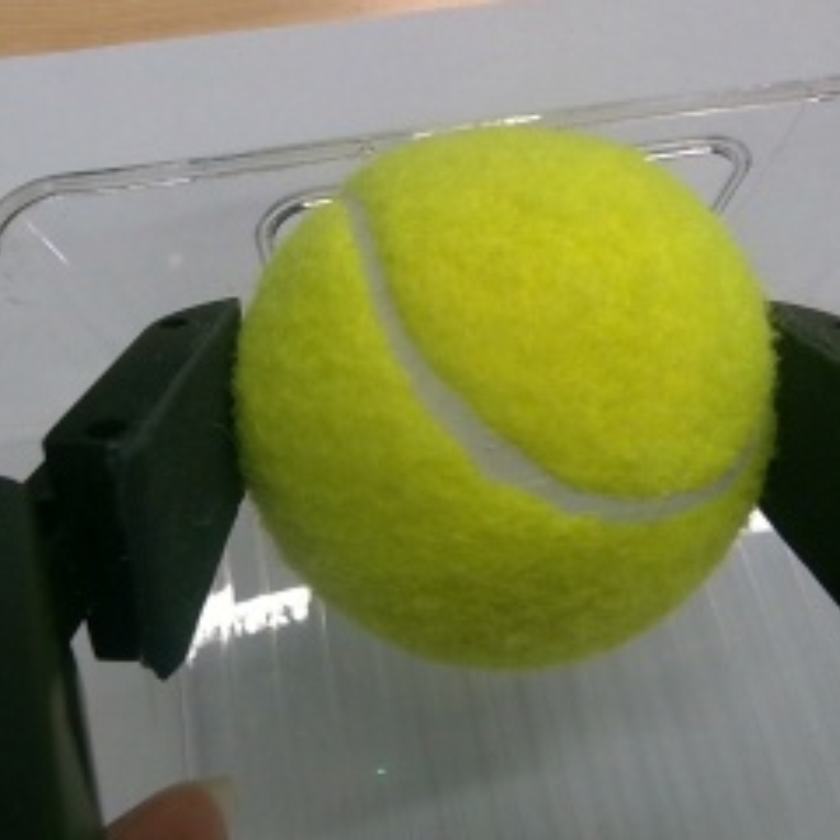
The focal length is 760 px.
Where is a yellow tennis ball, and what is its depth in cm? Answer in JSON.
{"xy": [502, 397], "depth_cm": 6.3}
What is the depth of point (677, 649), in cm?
16.0
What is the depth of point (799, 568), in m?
0.168
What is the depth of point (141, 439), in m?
0.071
